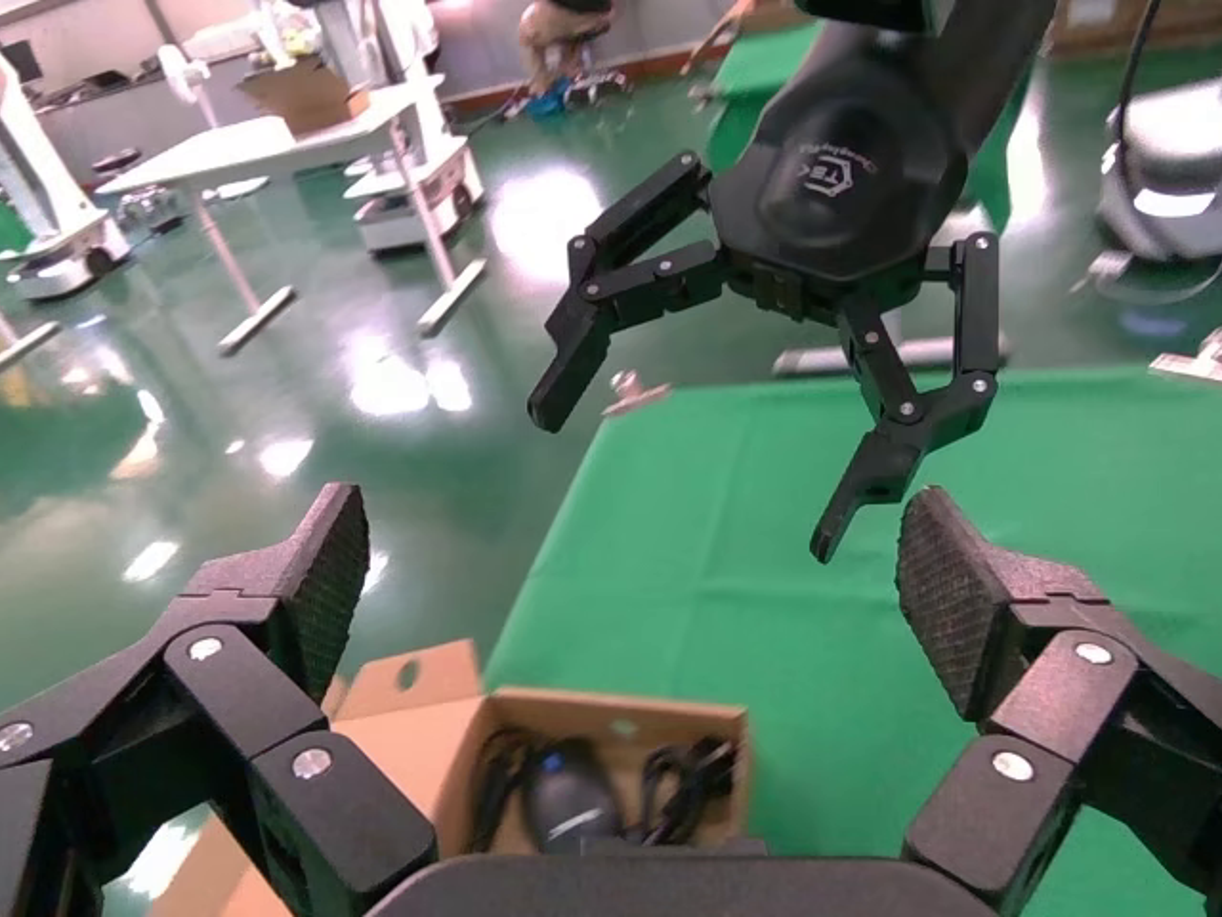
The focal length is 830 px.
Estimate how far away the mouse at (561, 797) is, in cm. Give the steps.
True size ≈ 5.6 cm
Edges: (524, 812), (608, 780)
Size in the image = √((608 − 524)² + (812 − 780)²) = 90 px
Distance from the camera = focal length × true size ÷ size in the image = 830 × 5.6 ÷ 90 = 51.6 cm
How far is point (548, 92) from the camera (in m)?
4.961
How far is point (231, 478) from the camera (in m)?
2.481
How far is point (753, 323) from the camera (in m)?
2.377
